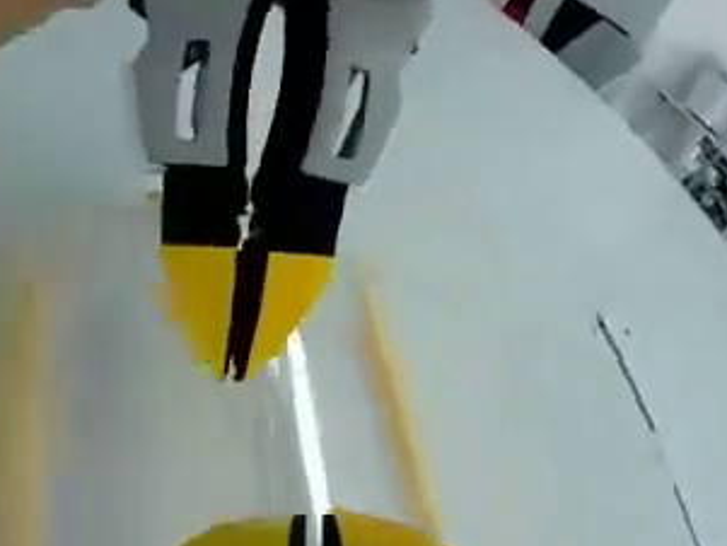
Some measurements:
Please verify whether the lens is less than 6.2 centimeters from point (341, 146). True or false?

False

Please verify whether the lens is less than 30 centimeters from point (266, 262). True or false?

True

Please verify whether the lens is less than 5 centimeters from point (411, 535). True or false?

False

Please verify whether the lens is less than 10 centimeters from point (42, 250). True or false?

False

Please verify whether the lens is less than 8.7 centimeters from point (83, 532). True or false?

False

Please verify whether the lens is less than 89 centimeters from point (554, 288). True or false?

True

